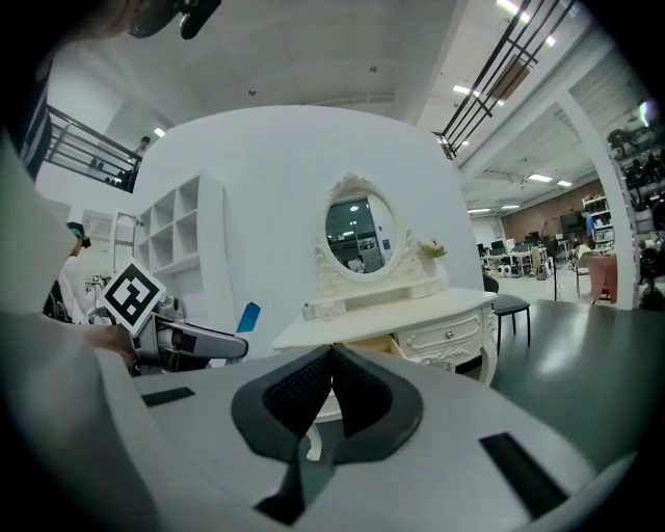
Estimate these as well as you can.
Locate any drawer and estimate the distance from the camera (centimetres). It may not be in the frame, in which case answer 'None'.
Answer:
(371,344), 57.8 centimeters
